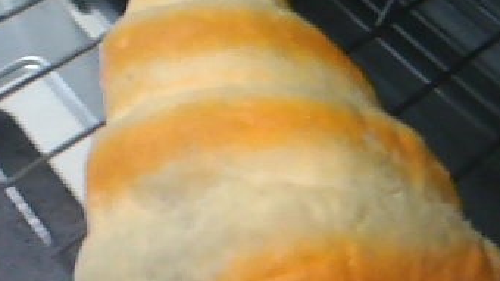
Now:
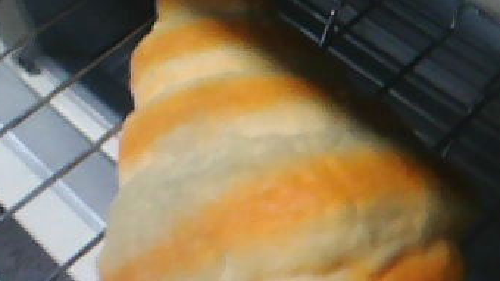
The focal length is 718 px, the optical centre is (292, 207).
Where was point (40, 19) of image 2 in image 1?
out of view
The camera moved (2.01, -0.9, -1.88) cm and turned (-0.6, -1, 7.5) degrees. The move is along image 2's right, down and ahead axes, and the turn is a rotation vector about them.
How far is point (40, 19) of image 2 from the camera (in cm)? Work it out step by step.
Same point in image 1: out of view, so can't triangulate
Depth by eye ≈ 24.9 cm
